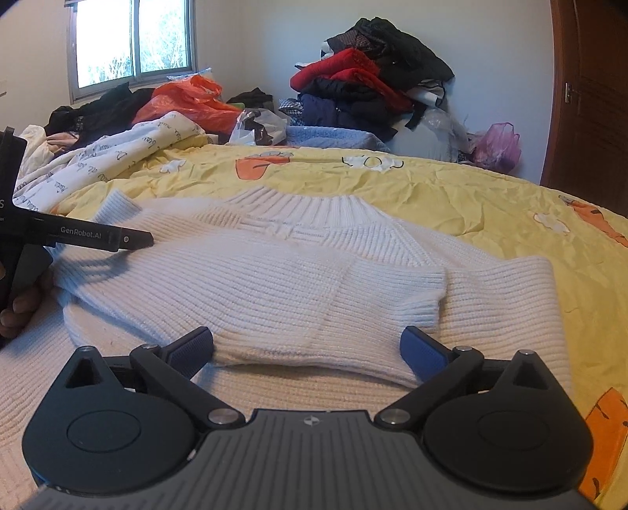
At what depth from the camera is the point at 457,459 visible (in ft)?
0.130

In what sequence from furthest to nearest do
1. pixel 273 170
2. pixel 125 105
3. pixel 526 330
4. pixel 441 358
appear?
1. pixel 125 105
2. pixel 273 170
3. pixel 526 330
4. pixel 441 358

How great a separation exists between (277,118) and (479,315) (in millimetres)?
761

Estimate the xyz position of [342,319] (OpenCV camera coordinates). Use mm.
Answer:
(17, 31, 152)

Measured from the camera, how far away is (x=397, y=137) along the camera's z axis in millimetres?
1457

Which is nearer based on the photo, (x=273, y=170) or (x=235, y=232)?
(x=235, y=232)

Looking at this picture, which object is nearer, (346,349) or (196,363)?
(196,363)

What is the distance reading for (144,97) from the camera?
2.666ft

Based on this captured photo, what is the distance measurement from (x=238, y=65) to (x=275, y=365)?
292.9cm

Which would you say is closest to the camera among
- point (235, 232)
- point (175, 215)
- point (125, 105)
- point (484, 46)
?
point (235, 232)

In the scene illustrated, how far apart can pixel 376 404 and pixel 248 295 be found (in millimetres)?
95

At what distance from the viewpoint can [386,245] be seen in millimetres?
231

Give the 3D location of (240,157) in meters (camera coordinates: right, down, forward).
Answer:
(-0.139, -0.207, 0.545)

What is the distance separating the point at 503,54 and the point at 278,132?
1788 mm

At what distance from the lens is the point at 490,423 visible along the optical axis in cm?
4.7

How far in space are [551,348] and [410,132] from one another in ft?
5.204

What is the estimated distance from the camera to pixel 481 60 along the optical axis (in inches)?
53.67

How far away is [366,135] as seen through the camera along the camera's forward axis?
0.663 m

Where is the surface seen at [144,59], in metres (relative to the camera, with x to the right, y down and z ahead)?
(-1.291, -1.572, 1.587)

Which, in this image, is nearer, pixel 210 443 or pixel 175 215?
pixel 210 443

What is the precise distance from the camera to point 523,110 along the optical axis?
138.2cm

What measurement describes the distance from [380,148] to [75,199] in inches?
26.91

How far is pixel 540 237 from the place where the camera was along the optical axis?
0.812 ft
